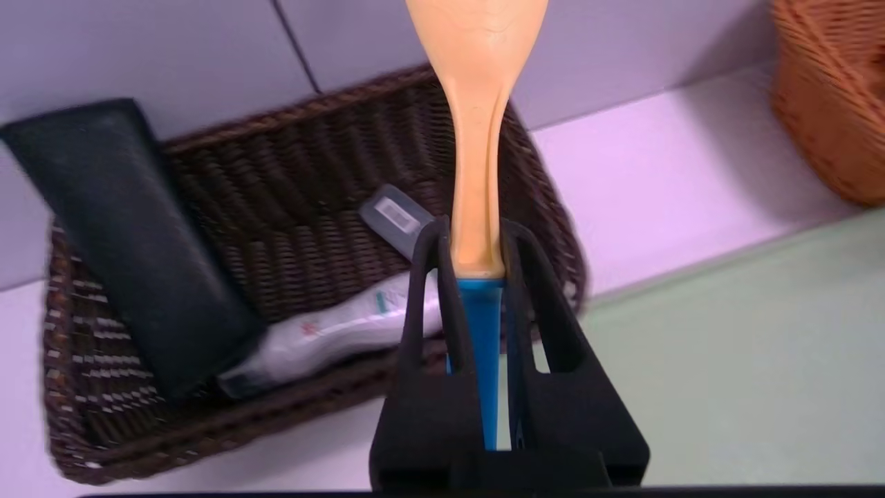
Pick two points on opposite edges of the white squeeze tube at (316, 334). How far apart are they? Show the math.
Physical span: about 3.5 cm
Edges: (308, 313), (329, 364)
Span in the image = sqrt((329 - 308)^2 + (364 - 313)^2) = 55 px
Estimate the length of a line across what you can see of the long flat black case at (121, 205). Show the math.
Physical span: about 17.4 cm
Edges: (61, 110), (225, 369)
Span in the image = sqrt((225 - 61)^2 + (369 - 110)^2) = 307 px
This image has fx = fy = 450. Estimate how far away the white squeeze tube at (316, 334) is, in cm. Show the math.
Depth = focal length * physical span / span in the image = 450 * 3.5 / 55 = 28.6 cm
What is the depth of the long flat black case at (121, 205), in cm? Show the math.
Depth = focal length * physical span / span in the image = 450 * 17.4 / 307 = 25.5 cm
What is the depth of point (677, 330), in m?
0.307
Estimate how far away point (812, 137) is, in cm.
33.8
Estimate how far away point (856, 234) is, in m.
0.322
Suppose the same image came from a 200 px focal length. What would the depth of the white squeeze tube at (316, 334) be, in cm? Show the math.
Depth = focal length * physical span / span in the image = 200 * 3.5 / 55 = 12.7 cm
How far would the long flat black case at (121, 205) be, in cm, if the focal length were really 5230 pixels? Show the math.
Depth = focal length * physical span / span in the image = 5230 * 17.4 / 307 = 296.4 cm
